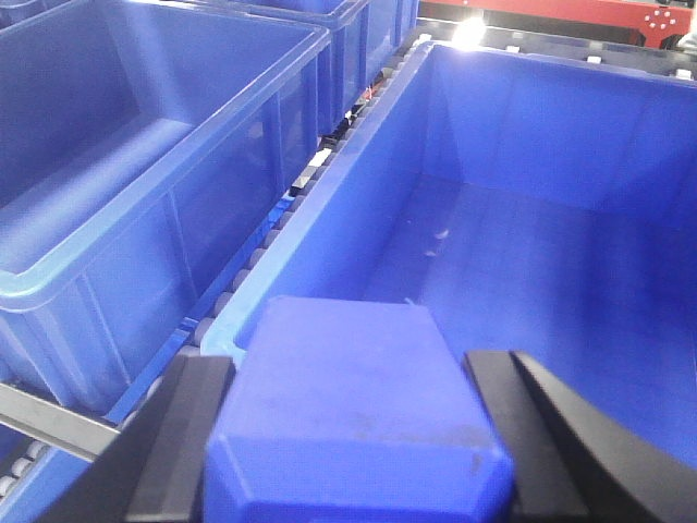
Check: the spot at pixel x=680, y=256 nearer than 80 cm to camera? yes
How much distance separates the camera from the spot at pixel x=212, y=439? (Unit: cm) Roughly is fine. 7
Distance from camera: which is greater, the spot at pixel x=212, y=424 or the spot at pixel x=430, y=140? spot at pixel x=430, y=140
